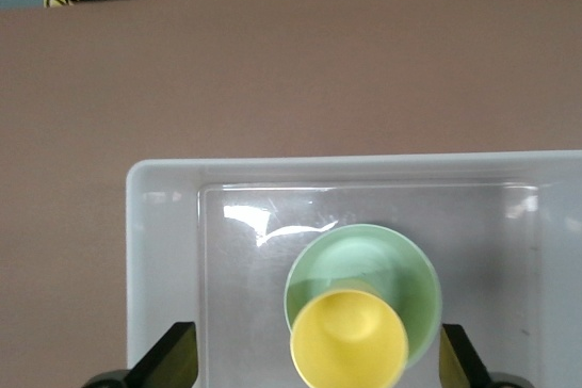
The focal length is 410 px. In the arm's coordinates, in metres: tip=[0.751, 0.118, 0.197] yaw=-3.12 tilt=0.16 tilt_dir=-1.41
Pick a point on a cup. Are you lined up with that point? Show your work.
Cup: at (350, 348)
Where the gripper would land: (335, 292)
Error right in the image ≈ 0.009 m
Error up in the image ≈ -0.050 m
Image right, in the arm's axes = (cos(yaw), sin(yaw)) = (cos(-3.12), sin(-3.12)) = (-1.000, -0.022)
Image up, in the arm's axes = (-sin(yaw), cos(yaw)) = (0.022, -1.000)
Move = error right × image right + error up × image up = 0.009 × (-1.000, -0.022) + (-0.050) × (0.022, -1.000) = (-0.010, 0.050) m
New position = tip + move = (0.751, 0.118) + (-0.010, 0.050) = (0.741, 0.168) m
Distance to move = √((-0.010)² + 0.050²) = 0.051 m
Lined up (within 0.02 m)? 0.051 ≥ 0.02, so no
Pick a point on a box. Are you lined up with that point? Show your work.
Box: at (161, 252)
Where the gripper would land: (335, 292)
Error right in the image ≈ -0.126 m
Error up in the image ≈ 0.032 m
Image right, in the arm's axes = (cos(yaw), sin(yaw)) = (cos(-3.12), sin(-3.12)) = (-1.000, -0.022)
Image up, in the arm's axes = (-sin(yaw), cos(yaw)) = (0.022, -1.000)
Move = error right × image right + error up × image up = -0.126 × (-1.000, -0.022) + 0.032 × (0.022, -1.000) = (0.127, -0.029) m
New position = tip + move = (0.751, 0.118) + (0.127, -0.029) = (0.878, 0.089) m
Distance to move = √(0.127² + (-0.029)²) = 0.130 m
Lined up (within 0.02 m)? 0.130 ≥ 0.02, so no
